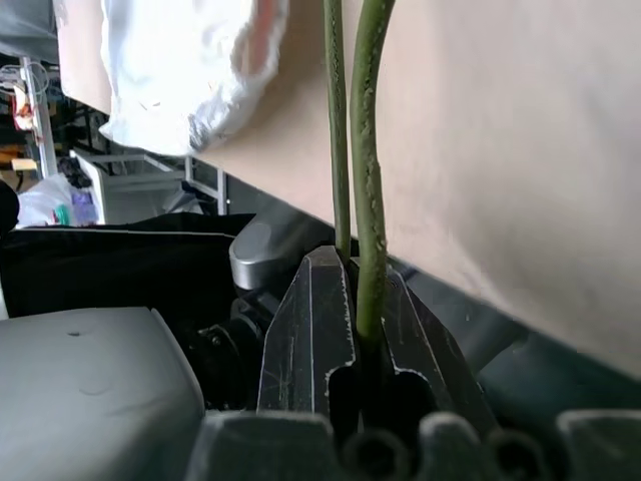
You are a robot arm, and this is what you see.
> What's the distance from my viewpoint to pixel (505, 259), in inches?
4.3 in
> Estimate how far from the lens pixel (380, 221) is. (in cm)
6.2 cm
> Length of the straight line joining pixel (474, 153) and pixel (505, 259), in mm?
30 mm
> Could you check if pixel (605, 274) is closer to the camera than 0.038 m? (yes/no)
No
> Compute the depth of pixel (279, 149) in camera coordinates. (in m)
0.176 m
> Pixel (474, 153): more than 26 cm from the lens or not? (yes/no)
No
